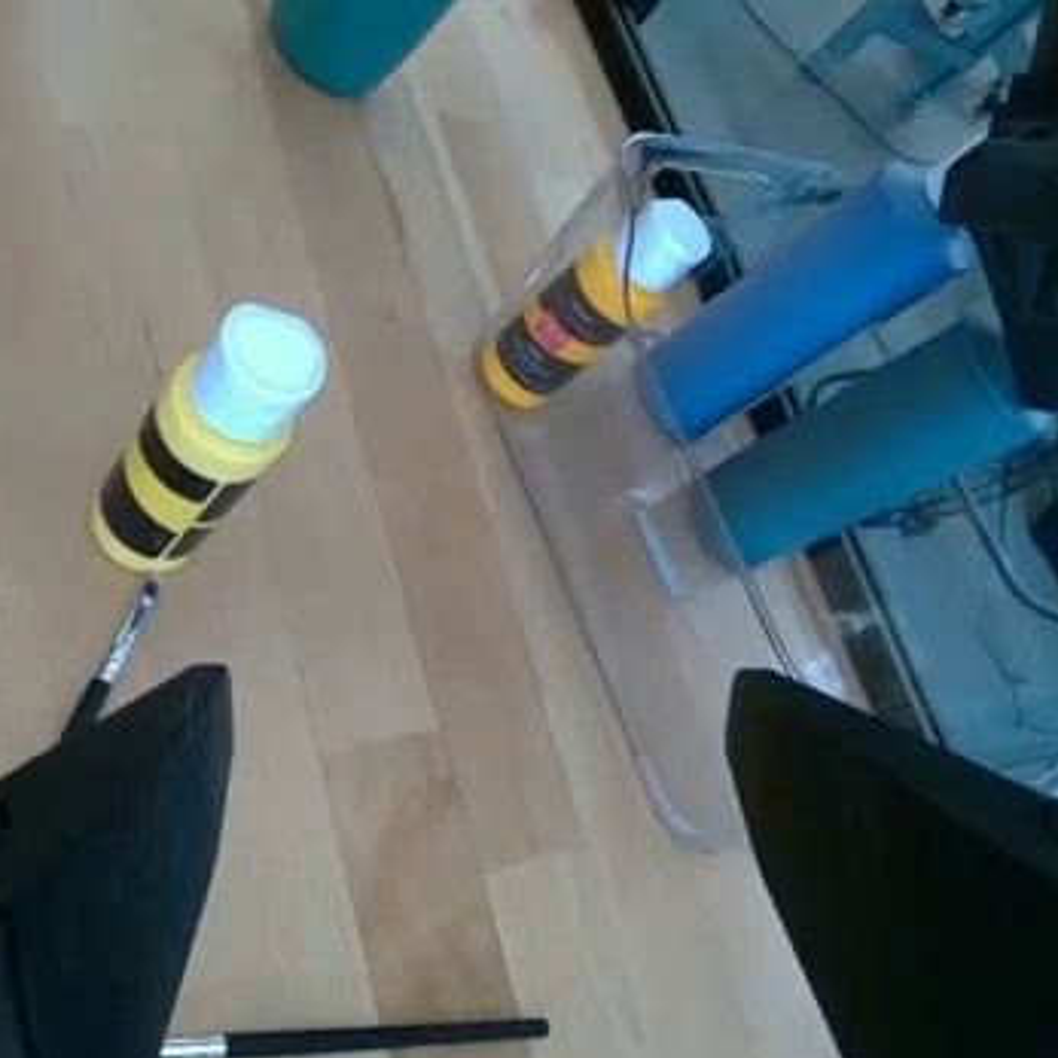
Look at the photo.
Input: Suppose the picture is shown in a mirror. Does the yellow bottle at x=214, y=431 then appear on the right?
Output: yes
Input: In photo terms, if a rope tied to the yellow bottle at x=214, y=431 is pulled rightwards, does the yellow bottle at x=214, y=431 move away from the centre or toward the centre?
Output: toward the centre
